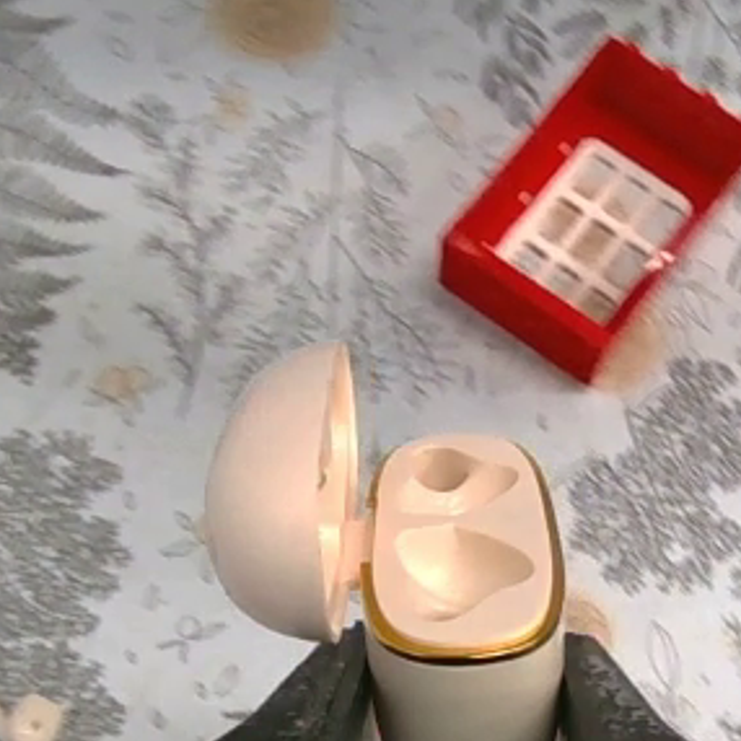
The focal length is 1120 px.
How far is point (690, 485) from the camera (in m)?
0.369
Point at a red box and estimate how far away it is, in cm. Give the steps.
Position in the image: (560, 234)
Edge pixels: (504, 327), (683, 79)
Size in pixels = √((683 − 504)² + (327 − 79)²) = 306 px
True size ≈ 10.4 cm
Distance = focal length × true size ÷ size in pixels = 1120 × 10.4 ÷ 306 = 38.1 cm
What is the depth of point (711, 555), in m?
0.364
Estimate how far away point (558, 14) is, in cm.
41.3
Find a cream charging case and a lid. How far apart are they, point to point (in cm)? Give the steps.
Cream charging case: pixel (446, 553), depth ≈ 12.6 cm
Lid: pixel (286, 540), depth ≈ 11.0 cm
Gap across the image ≈ 1.6 cm
Depth gap = 12.6 − 11.0 = 1.6 cm
Distance = √(gap across the image² + depth gap²) = √(1.6² + 1.6²) = 2.3 cm
